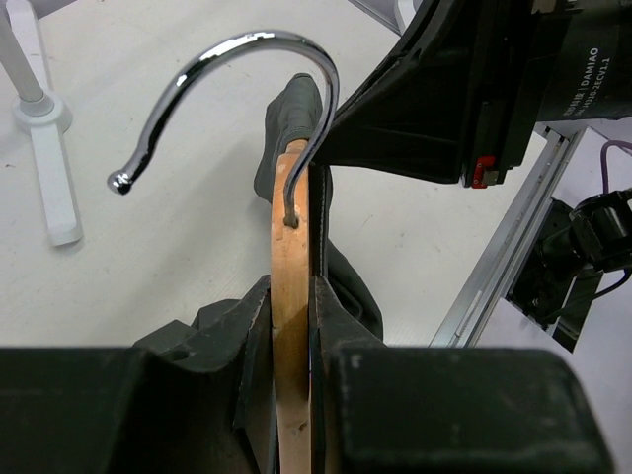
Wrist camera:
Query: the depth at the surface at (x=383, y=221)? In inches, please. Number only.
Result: 21.0
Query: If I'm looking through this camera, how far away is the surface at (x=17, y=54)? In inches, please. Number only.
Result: 15.6
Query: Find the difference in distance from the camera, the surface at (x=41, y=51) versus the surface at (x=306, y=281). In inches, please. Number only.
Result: 15.6
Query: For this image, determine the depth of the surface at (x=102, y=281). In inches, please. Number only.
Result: 16.9
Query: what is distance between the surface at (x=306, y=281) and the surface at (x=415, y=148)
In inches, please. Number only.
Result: 4.5
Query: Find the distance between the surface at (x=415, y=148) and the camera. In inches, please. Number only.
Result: 7.8
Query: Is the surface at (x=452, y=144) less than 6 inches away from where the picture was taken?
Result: no
